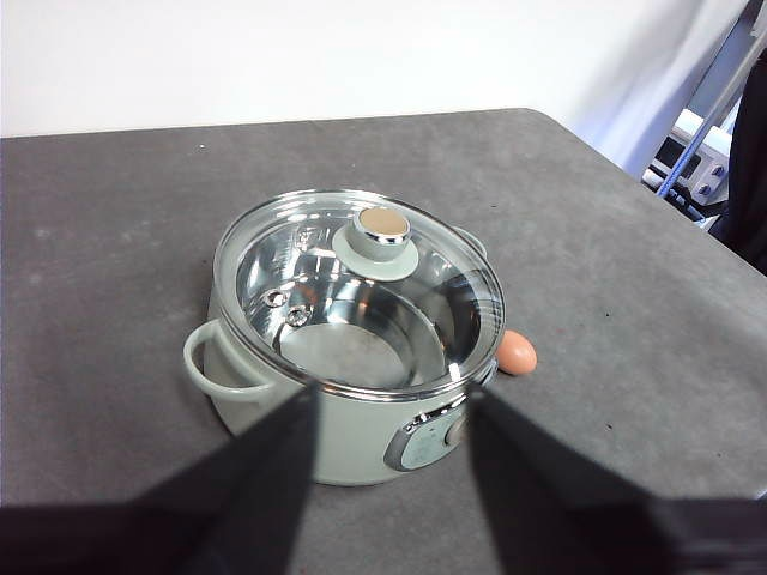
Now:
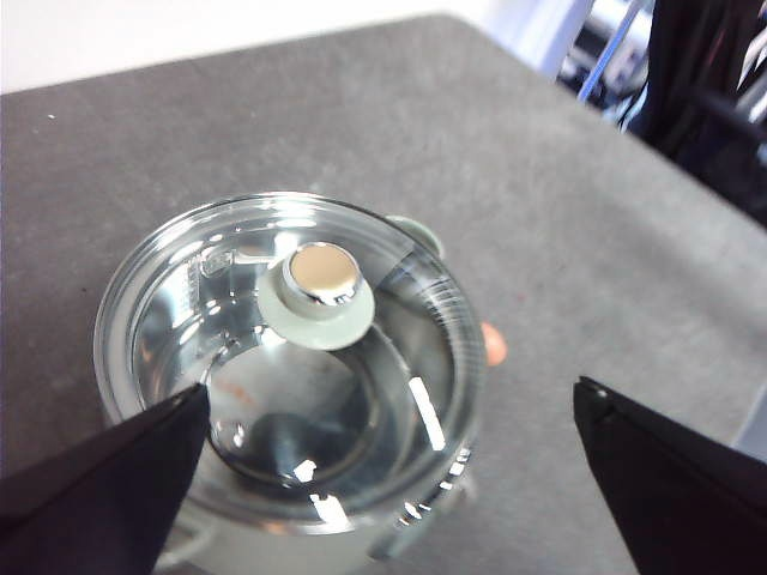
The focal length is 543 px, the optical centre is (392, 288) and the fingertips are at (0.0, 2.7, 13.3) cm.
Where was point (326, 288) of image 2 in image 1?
[383, 233]
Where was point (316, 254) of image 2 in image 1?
[380, 212]
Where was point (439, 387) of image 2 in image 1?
[462, 343]
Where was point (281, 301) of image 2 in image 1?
[350, 246]
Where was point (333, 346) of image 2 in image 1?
[383, 279]
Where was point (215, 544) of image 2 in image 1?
[273, 396]
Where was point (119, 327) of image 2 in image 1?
[235, 249]
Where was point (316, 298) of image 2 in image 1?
[374, 236]
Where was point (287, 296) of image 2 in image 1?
[354, 240]
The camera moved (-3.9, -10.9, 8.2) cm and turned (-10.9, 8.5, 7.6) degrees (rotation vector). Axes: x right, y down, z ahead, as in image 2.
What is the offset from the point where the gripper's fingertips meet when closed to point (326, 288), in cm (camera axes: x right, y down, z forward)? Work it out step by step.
Match in image 1: (383, 233)
Lens distortion: small
With the camera's turn undone = (383, 233) rotated by (10.9, -8.5, -7.6) degrees = (285, 131)
Shift in y = 131 − 288 = -157 px
Pixels from centre = 131 − 288 = -157 px
Depth = (focal length × move down − pixels from centre × move ahead) / shift = (543 × (-10.9) − (-157) × 8.2) / (-157) = (-5918.7 − (-1287.4)) / (-157) = -4631.3 / (-157) = 29.5 cm
Right of the camera = (x − centre x) × depth / focal length = (326 − 392) × 29.5 / 543 = -3.6 cm
Down from the camera = (y − centre y) × depth / focal length = (288 − 288) × 29.5 / 543 = 0.0 cm
Offset = (right, down, depth) − fingertips = (-3.6, 0.0, 29.5) − (0.0, 2.7, 13.3) = (-3.6, -2.7, 16.2) cm
Would closing now pinch that exact spot? no
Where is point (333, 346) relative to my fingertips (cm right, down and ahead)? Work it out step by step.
Match in image 1: (383, 279)
Lens distortion: small
With the camera's turn undone = (383, 279) rotated by (10.9, -8.5, -7.6) degrees = (292, 180)
Shift in y = 180 − 346 = -166 px
Pixels from centre = 180 − 288 = -108 px
Depth = (focal length × move down − pixels from centre × move ahead) / shift = (543 × (-10.9) − (-108) × 8.2) / (-166) = (-5918.7 − (-885.6)) / (-166) = -5033.1 / (-166) = 30.3 cm
Right of the camera = (x − centre x) × depth / focal length = (333 − 392) × 30.3 / 543 = -3.3 cm
Down from the camera = (y − centre y) × depth / focal length = (346 − 288) × 30.3 / 543 = 3.2 cm
Offset = (right, down, depth) − fingertips = (-3.3, 3.2, 30.3) − (0.0, 2.7, 13.3) = (-3.3, 0.5, 17.0) cm
Would closing now pinch that exact spot? no
